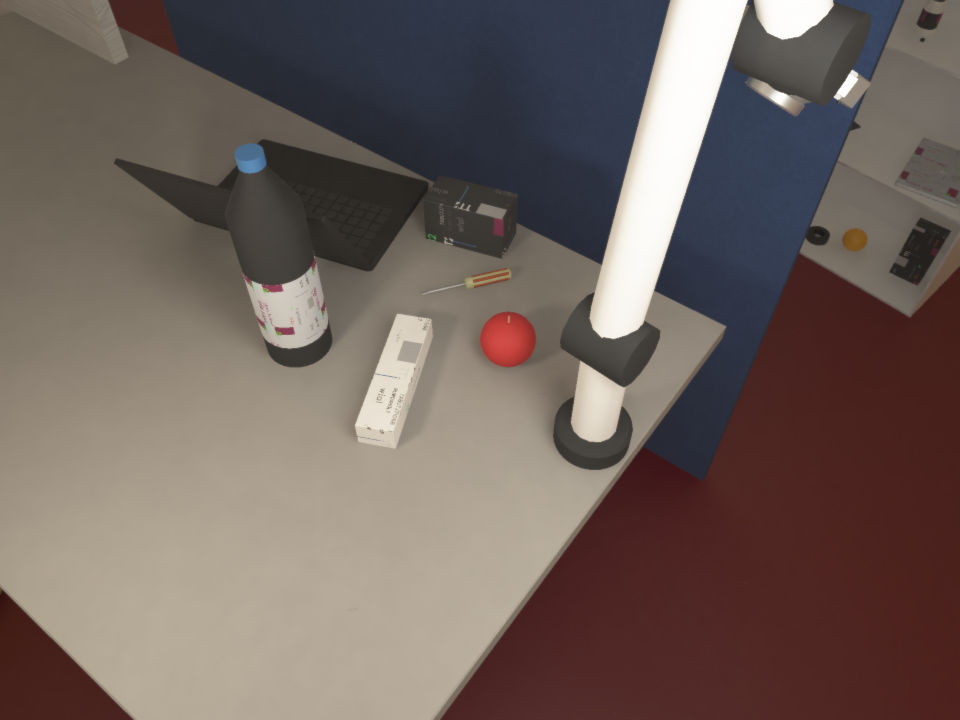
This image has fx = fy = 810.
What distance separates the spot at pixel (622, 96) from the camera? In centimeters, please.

129.6 cm.

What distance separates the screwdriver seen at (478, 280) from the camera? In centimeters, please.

115.1 cm.

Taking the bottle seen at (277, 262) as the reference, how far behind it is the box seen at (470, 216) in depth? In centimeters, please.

23.4 cm.

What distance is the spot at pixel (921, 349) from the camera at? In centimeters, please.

206.7 cm.

